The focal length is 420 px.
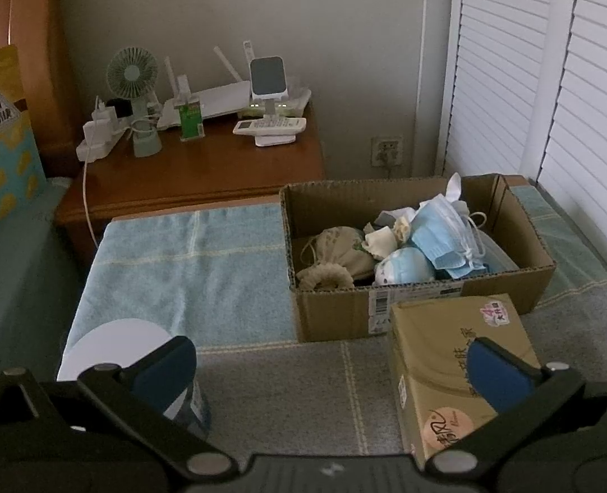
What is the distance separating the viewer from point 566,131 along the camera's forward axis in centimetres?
44.7

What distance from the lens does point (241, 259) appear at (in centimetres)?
43.0

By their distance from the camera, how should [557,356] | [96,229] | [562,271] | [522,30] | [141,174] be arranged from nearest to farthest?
[557,356] < [562,271] < [522,30] < [96,229] < [141,174]

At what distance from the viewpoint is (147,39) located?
82.6 cm

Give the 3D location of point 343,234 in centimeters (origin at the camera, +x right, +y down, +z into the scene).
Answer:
(3.6, -1.1, 38.3)

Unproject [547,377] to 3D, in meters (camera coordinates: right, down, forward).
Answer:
(0.059, 0.032, 0.086)

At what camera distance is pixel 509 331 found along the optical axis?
0.265 m

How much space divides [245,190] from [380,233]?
0.333 metres

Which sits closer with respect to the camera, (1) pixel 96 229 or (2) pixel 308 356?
(2) pixel 308 356

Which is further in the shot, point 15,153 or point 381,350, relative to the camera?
point 15,153

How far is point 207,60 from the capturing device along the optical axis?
87.8 centimetres

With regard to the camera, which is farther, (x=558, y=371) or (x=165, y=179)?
(x=165, y=179)

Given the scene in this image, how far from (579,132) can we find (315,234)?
350mm

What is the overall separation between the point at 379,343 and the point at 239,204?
0.271 metres

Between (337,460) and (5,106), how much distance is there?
84.9 centimetres

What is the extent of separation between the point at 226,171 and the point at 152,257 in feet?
0.930

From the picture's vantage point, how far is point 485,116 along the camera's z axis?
741 mm

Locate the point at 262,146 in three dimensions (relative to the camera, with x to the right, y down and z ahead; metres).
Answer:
(-0.075, -0.182, 0.745)

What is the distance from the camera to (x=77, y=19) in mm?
761

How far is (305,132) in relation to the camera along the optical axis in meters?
0.797

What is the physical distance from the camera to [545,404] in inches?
2.77

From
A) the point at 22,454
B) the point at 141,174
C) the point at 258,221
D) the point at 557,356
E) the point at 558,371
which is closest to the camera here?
the point at 22,454

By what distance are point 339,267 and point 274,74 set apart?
51.2 cm
